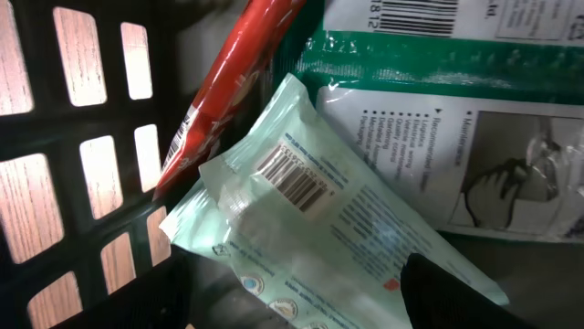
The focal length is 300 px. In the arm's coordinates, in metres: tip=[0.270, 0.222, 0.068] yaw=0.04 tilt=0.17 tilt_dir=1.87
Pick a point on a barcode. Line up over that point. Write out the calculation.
Barcode: at (414, 17)
Going straight down, the gripper lands at: (295, 225)
Gap right in the picture ~ 0.042 m
Gap up in the picture ~ 0.080 m
Picture right, in the arm's axes = (cos(yaw), sin(yaw)) = (cos(0.04), sin(0.04)) = (0.999, 0.040)
Picture up, in the arm's axes = (-sin(yaw), cos(yaw)) = (-0.040, 0.999)
Move = gap right * picture right + gap up * picture up = 0.042 * (0.999, 0.040) + 0.080 * (-0.040, 0.999) = (0.039, 0.082) m
New position = tip + move = (0.270, 0.222) + (0.039, 0.082) = (0.309, 0.304) m
Distance to move = sqrt(0.039**2 + 0.082**2) = 0.091 m
Lined up before the move (within 0.02 m)? 0.091 >= 0.02, so no
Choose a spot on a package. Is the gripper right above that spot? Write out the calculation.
Package: at (290, 213)
Going straight down, the gripper lands at: (295, 225)
Gap right in the picture ~ -0.003 m
Gap up in the picture ~ 0.005 m
Picture right, in the arm's axes = (cos(yaw), sin(yaw)) = (cos(0.04), sin(0.04)) = (0.999, 0.040)
Picture up, in the arm's axes = (-sin(yaw), cos(yaw)) = (-0.040, 0.999)
Move = gap right * picture right + gap up * picture up = -0.003 * (0.999, 0.040) + 0.005 * (-0.040, 0.999) = (-0.003, 0.005) m
New position = tip + move = (0.270, 0.222) + (-0.003, 0.005) = (0.267, 0.227) m
Distance to move = sqrt((-0.003)**2 + 0.005**2) = 0.006 m
Lined up (within 0.02 m)? 0.006 < 0.02, so yes
